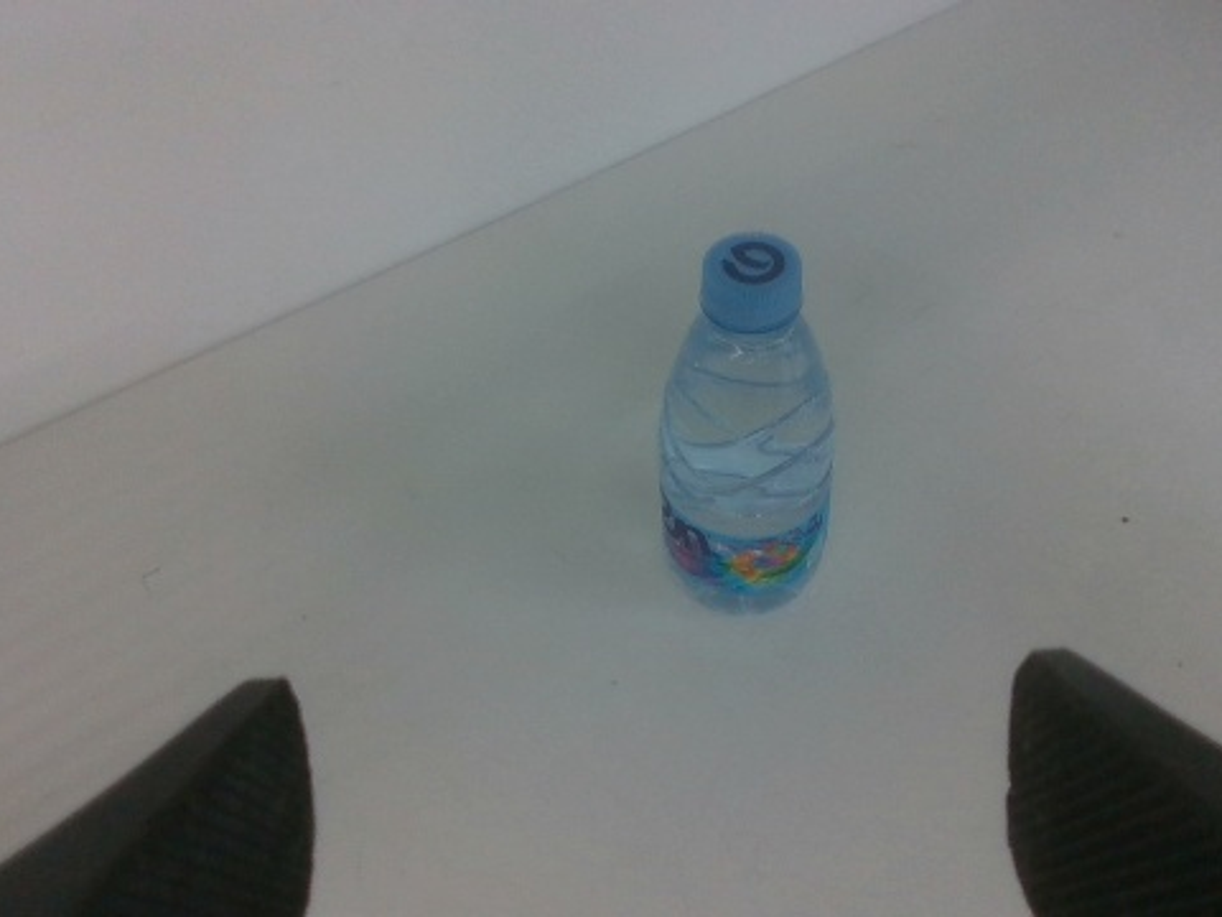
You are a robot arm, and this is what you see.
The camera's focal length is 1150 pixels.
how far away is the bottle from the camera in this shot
378 mm

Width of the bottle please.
61 mm

